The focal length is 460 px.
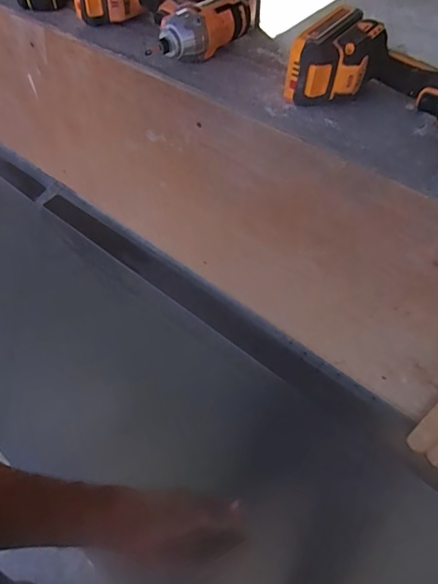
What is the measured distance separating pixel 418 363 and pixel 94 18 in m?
0.68

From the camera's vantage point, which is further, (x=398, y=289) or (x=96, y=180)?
(x=96, y=180)

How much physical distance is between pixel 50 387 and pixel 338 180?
1.92 meters

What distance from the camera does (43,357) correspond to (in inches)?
82.15

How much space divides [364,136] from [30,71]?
63.5cm

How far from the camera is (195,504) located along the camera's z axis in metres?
0.48

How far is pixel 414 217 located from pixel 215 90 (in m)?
0.29

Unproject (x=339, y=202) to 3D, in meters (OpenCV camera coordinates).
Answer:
(0.132, -0.099, 0.513)

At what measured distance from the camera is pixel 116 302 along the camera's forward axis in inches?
76.14

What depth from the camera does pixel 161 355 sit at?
206.2cm

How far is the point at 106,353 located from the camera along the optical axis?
6.867 ft

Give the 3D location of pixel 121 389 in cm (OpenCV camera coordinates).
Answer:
(-45.7, 44.9, 213.7)

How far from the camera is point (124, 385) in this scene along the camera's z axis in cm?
214.3

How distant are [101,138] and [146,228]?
0.19 metres

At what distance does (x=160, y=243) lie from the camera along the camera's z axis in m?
0.90

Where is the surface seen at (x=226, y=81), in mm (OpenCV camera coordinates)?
(9, -277, 597)

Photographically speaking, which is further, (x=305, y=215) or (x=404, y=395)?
(x=404, y=395)

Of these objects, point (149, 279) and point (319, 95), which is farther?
point (149, 279)

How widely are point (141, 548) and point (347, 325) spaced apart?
38.3cm

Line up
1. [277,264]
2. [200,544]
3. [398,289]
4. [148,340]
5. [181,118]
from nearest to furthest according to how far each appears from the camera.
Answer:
[200,544]
[398,289]
[181,118]
[277,264]
[148,340]

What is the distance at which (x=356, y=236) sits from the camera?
1.764ft

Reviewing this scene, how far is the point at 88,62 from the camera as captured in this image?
2.134 feet

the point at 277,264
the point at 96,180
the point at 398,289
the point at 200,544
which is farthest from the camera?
the point at 96,180
